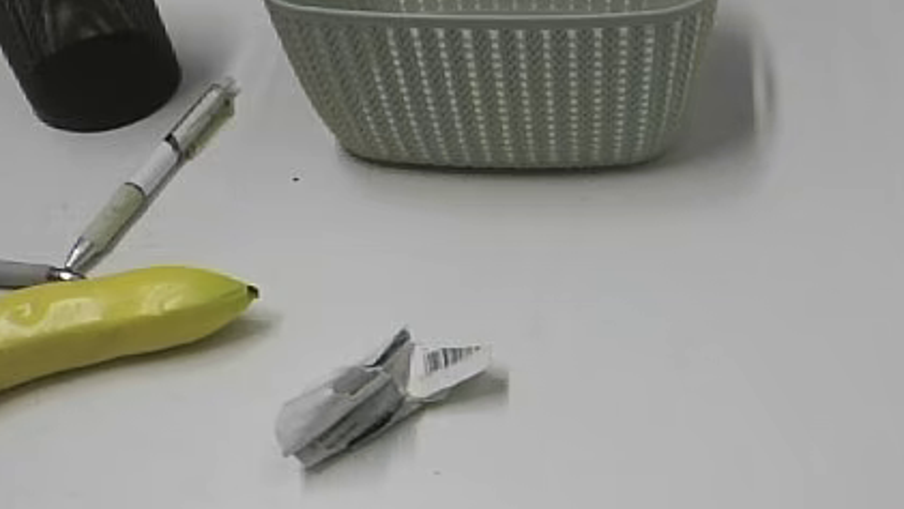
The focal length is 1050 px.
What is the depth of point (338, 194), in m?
0.511
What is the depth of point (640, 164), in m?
0.517
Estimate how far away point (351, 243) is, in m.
0.489
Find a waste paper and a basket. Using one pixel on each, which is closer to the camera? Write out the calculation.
Waste paper: pixel (359, 404), depth ≈ 39.8 cm
Basket: pixel (490, 52), depth ≈ 45.2 cm
Comparison: 39.8 < 45.2
Closer: waste paper
